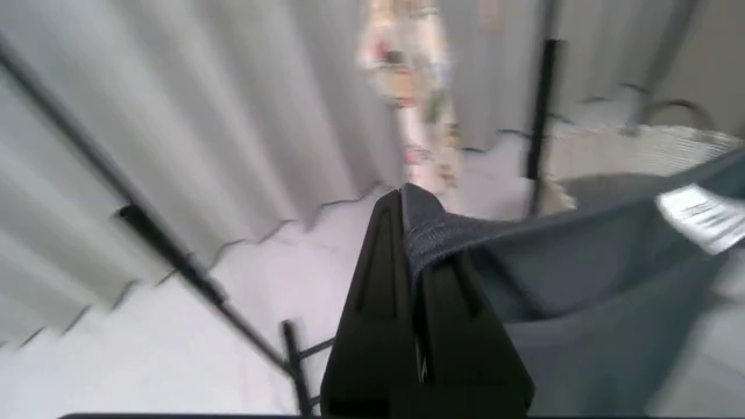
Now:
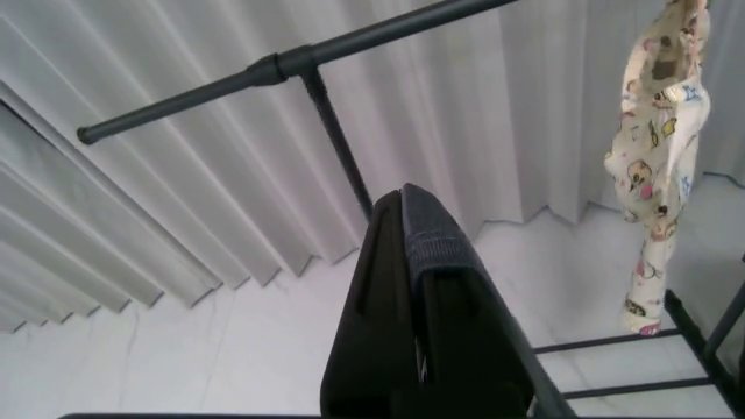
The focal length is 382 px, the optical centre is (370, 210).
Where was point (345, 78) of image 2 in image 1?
[107, 46]
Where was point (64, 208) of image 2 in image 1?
out of view
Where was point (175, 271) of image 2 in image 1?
out of view
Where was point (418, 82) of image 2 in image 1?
[203, 48]
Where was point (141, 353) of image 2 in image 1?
out of view
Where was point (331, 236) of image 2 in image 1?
[146, 252]
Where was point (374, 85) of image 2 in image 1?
[149, 54]
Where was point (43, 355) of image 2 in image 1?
out of view
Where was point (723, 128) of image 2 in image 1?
[503, 88]
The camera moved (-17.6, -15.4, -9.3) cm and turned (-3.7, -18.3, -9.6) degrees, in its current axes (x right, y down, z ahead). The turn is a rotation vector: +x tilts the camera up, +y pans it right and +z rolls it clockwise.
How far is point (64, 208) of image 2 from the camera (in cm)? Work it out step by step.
Match in image 1: out of view, so can't triangulate
Depth ≈ 143.3 cm
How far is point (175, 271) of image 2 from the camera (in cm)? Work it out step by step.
Match in image 1: out of view, so can't triangulate
Depth ≈ 174.1 cm
